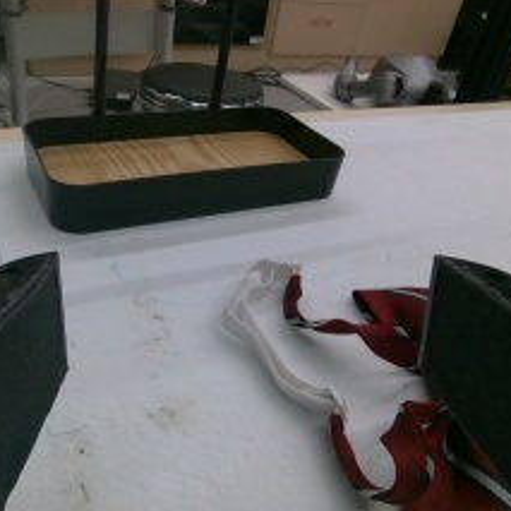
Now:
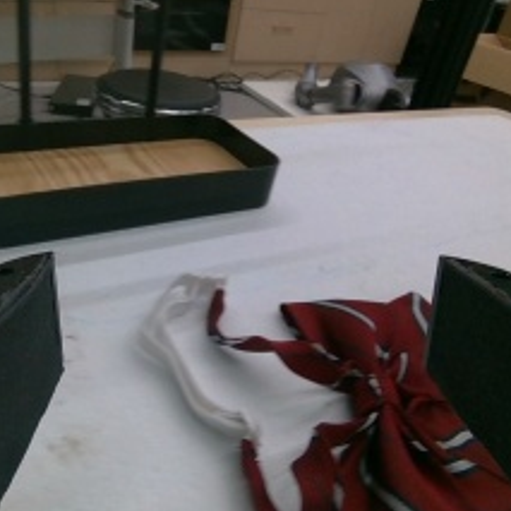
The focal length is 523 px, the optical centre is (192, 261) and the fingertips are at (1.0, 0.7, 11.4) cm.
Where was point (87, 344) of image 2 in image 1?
[174, 324]
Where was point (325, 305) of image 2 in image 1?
[398, 293]
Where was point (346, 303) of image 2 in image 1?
[420, 291]
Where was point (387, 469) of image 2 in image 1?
[471, 445]
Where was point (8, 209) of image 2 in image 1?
[89, 197]
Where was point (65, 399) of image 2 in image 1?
[158, 374]
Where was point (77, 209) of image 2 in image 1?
[153, 198]
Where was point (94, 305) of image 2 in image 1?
[177, 288]
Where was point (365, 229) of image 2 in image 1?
[430, 220]
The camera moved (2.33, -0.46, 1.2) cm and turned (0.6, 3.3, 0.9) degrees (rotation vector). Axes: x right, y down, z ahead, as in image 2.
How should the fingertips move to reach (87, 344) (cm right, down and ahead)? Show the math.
Same point in image 1: (174, 324)
Lens distortion: small
Corrected for the turn = (174, 324) rotated by (-0.6, -3.3, -0.9) degrees = (145, 330)
Shift in x = 145 - 87 = 58 px
Pixels from centre = 145 - 192 = -47 px
Depth = (focal length · move right - pixels from centre · move ahead) / shift = (523 · 2.33 - (-47) · 1.2) / 58 = (1218.59 - (-56.4)) / 58 = 1274.99 / 58 = 22.0 cm
Right of the camera = (x - centre x) · depth / focal length = (87 - 192) · 22.0 / 523 = -4.4 cm
Down from the camera = (y - centre y) · depth / focal length = (344 - 261) · 22.0 / 523 = 3.5 cm
From the fingertips = (right, down, depth) - fingertips = (-4.4, 3.5, 22.0) - (1.0, 0.7, 11.4) = (-5.4, 2.8, 10.6) cm
Would the fingertips close on that exact spot? no
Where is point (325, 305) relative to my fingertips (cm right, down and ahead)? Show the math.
Same point in image 1: (398, 293)
Lens distortion: small
Corrected for the turn = (398, 293) rotated by (-0.6, -3.3, -0.9) degrees = (365, 295)
Shift in x = 365 - 325 = 40 px
Pixels from centre = 365 - 192 = 173 px
Depth = (focal length · move right - pixels from centre · move ahead) / shift = (523 · 2.33 - 173 · 1.2) / 40 = (1218.59 - 207.6) / 40 = 1010.99 / 40 = 25.3 cm
Right of the camera = (x - centre x) · depth / focal length = (325 - 192) · 25.3 / 523 = 6.4 cm
Down from the camera = (y - centre y) · depth / focal length = (305 - 261) · 25.3 / 523 = 2.1 cm
From the fingertips = (right, down, depth) - fingertips = (6.4, 2.1, 25.3) - (1.0, 0.7, 11.4) = (5.4, 1.4, 13.9) cm
Would the fingertips close on that exact spot? no
